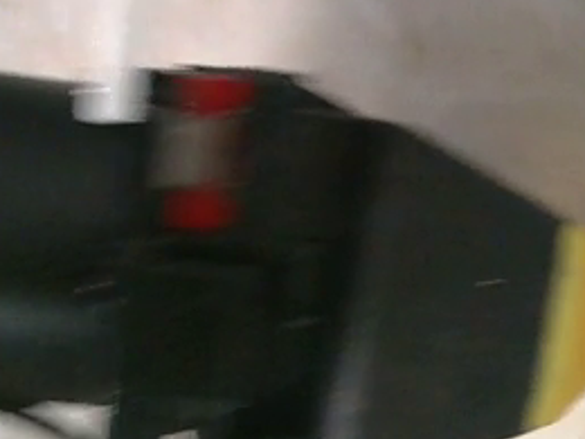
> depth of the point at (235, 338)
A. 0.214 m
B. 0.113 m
B. 0.113 m
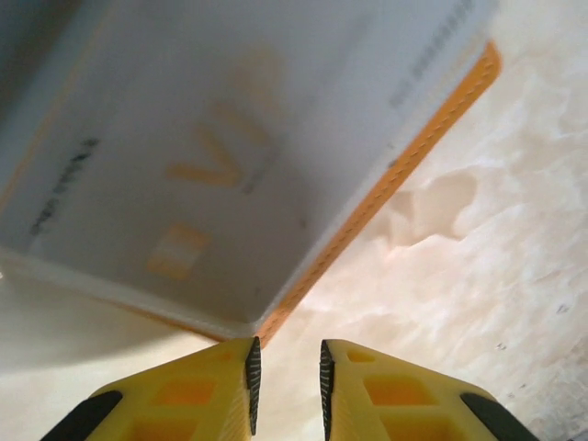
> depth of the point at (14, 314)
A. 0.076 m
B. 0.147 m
A. 0.076 m
